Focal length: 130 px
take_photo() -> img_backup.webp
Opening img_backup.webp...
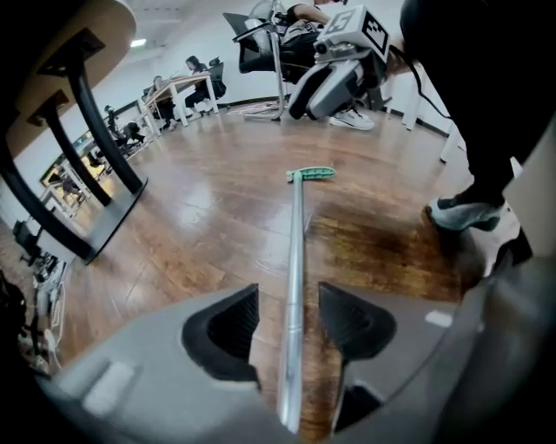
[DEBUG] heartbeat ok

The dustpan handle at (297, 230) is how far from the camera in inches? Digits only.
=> 8.3
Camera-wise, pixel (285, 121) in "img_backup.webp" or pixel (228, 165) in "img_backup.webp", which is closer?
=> pixel (228, 165) in "img_backup.webp"
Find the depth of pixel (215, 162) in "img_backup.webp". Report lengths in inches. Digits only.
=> 17.4
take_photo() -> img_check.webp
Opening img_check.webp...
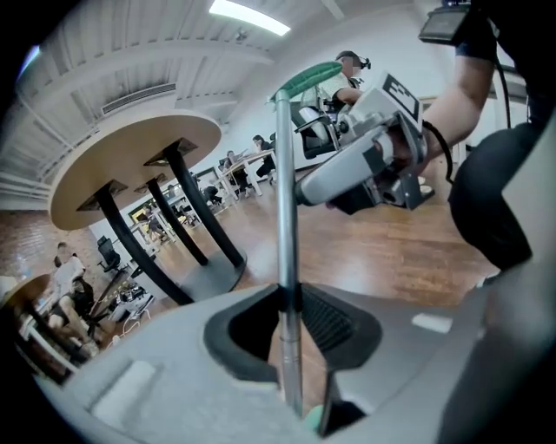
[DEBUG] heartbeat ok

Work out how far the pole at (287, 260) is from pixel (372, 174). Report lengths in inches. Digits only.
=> 4.1
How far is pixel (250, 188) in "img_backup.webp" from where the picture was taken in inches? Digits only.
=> 12.7
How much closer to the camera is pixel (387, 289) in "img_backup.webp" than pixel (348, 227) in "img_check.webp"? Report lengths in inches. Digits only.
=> 20.5
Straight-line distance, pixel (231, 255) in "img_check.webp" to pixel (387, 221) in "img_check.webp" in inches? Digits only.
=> 34.3
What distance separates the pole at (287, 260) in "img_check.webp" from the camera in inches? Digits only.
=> 4.3
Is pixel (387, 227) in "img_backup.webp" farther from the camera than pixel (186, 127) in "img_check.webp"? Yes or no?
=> No
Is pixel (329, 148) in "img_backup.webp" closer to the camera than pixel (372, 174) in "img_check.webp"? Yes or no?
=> No
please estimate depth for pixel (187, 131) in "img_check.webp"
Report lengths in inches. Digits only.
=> 14.8
